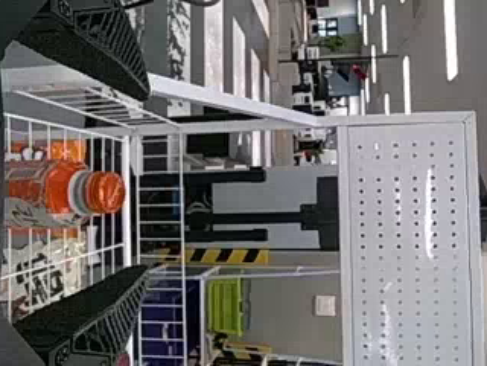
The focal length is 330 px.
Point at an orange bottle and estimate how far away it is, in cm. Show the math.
Position in the image: (58, 192)
Edge pixels: (64, 160), (64, 227)
Size in pixels = 227 − 160 = 67 px
True size ≈ 6.1 cm
Distance from the camera = focal length × true size ÷ size in pixels = 330 × 6.1 ÷ 67 = 30.0 cm
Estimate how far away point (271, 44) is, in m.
6.67
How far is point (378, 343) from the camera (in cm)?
47.0
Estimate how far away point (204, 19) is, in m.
3.33
